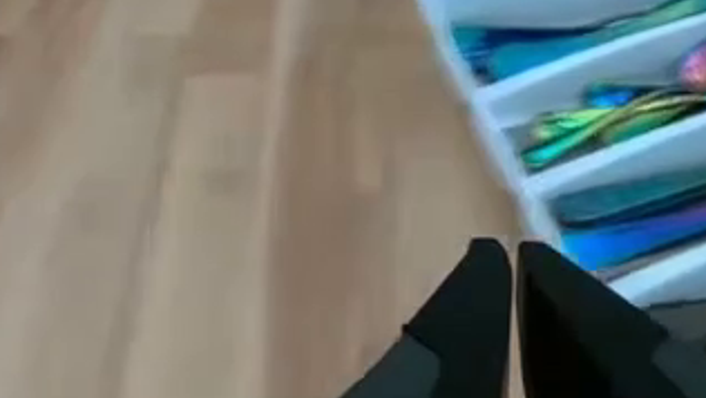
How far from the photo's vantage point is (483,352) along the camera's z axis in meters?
0.070

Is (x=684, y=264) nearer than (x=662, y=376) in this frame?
No

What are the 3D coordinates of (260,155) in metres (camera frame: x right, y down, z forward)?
(-0.043, -0.021, 0.353)

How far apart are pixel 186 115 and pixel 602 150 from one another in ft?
0.668

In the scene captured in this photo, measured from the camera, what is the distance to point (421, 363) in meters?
0.069

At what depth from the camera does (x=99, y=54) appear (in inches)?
15.92

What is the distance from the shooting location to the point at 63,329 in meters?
0.302

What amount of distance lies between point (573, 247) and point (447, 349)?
236 millimetres

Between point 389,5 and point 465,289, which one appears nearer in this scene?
point 465,289

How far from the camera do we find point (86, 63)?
0.401 metres

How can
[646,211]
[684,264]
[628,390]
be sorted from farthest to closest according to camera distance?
[646,211] → [684,264] → [628,390]

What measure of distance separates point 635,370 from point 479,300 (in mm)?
21

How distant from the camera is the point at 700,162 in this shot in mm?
312

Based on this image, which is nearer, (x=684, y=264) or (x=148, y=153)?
(x=684, y=264)

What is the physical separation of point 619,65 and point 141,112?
0.790ft

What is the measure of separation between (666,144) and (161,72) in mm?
258

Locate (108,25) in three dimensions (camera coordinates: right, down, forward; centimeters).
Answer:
(-13.7, -9.9, 42.1)

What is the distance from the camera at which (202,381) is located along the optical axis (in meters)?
0.285

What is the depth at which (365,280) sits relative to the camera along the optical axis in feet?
1.008

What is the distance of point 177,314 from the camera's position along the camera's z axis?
304mm

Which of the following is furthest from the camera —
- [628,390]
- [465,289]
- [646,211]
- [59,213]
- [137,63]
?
[137,63]

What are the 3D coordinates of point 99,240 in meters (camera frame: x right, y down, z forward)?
(-0.108, 0.017, 0.328)

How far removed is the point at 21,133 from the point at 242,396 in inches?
7.23
